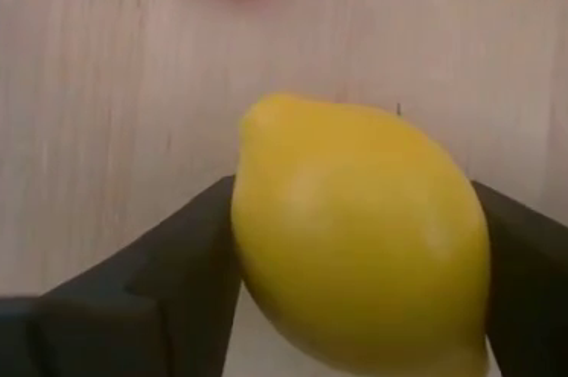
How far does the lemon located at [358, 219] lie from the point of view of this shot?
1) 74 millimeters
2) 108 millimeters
1
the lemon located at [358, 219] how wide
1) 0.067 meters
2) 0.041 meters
2
